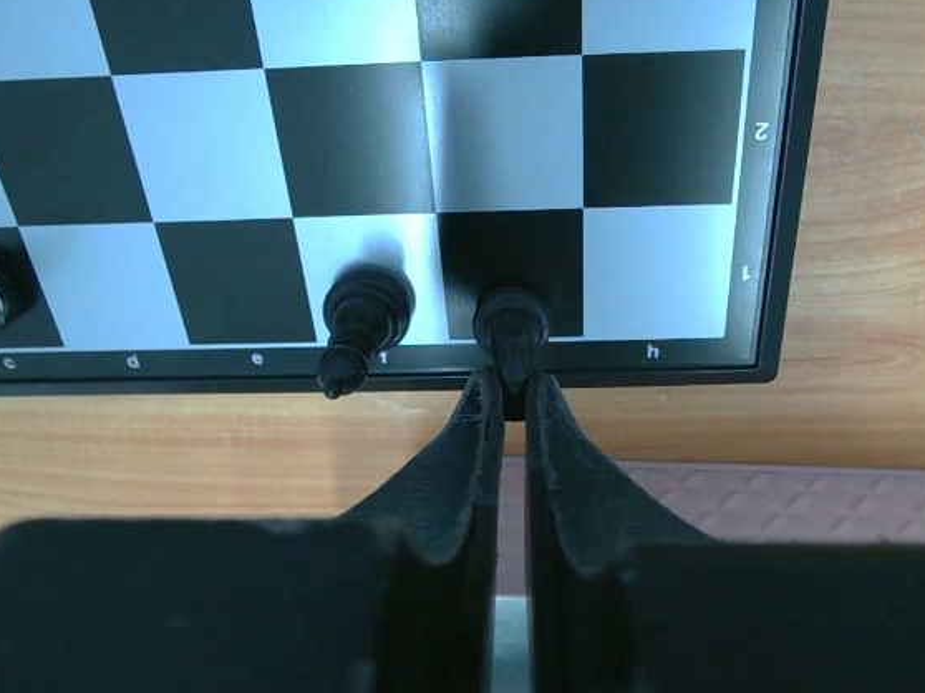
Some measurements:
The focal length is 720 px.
Input: Is the gripper aligned with the black pawn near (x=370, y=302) to within 5 cm? Return a boolean.
Output: true
Input: If the goal is to move the gripper toward the board near (x=208, y=96), is the correct sideways direction left or right?
Output: left
Input: If the board near (x=208, y=96) were slid to the black pawn, which way would it move in the image, down or up?
Output: down
